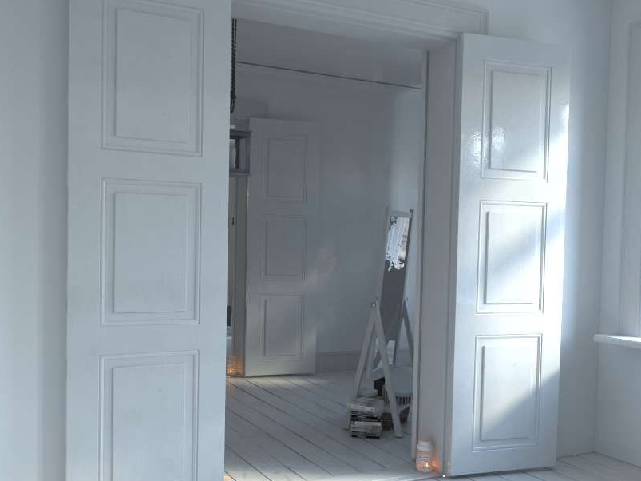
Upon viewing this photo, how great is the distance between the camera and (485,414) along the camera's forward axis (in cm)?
376

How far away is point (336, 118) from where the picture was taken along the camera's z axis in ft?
22.6

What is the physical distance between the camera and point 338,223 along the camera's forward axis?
6.89 m

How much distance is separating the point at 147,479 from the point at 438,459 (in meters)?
1.63

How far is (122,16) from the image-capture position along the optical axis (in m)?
2.91

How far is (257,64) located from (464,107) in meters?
3.09

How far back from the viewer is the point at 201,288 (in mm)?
3063

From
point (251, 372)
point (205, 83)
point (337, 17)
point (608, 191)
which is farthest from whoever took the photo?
point (251, 372)

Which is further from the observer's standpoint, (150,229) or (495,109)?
(495,109)

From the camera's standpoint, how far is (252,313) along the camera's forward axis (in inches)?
252

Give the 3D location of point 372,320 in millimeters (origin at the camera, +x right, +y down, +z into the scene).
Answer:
(339, 524, 4595)

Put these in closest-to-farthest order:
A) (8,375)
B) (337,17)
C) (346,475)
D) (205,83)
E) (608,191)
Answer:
1. (8,375)
2. (205,83)
3. (337,17)
4. (346,475)
5. (608,191)

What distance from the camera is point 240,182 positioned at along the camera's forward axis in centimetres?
658

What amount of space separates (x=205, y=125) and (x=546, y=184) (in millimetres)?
1916

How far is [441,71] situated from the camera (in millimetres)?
3879

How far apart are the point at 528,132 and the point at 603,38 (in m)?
0.94

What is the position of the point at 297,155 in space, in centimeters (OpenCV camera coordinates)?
(-21, -78, 653)

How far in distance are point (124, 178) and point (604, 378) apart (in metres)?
3.05

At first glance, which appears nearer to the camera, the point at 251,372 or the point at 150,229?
the point at 150,229

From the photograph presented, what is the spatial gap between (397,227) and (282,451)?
165 centimetres

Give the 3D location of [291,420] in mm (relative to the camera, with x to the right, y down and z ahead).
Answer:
(-200, 1255, 4884)

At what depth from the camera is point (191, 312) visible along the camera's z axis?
3051 millimetres

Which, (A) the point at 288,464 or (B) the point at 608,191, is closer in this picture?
(A) the point at 288,464
